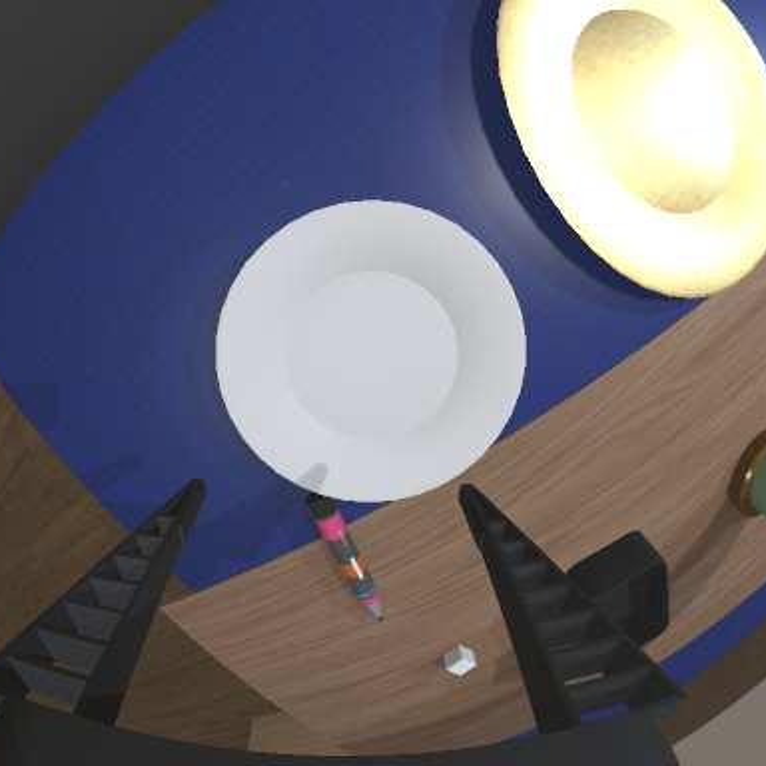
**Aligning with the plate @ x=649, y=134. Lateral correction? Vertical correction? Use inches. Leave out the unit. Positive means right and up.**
[8.3, 7.2]

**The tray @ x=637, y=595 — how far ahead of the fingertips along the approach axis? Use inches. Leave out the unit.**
3.7

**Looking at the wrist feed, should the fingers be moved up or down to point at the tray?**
down

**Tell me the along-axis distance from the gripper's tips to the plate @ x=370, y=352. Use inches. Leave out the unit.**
4.4

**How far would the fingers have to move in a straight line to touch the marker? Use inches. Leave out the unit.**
5.7

